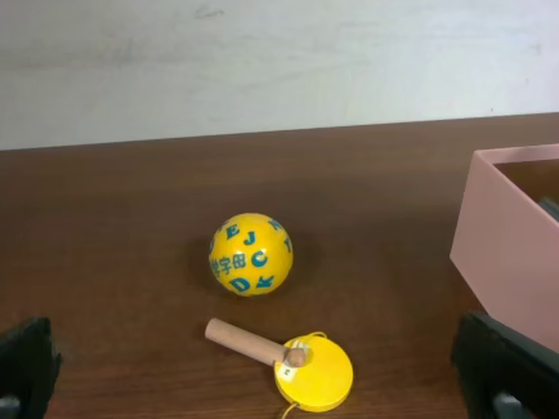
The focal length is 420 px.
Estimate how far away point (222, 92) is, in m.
0.589
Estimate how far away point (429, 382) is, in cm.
26.5
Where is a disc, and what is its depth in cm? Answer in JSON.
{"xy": [316, 384], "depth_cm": 25.6}
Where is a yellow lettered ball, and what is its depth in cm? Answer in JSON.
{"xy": [250, 246], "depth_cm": 32.1}
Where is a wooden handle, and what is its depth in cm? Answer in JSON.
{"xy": [267, 352], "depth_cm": 27.4}
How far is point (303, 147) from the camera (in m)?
0.572
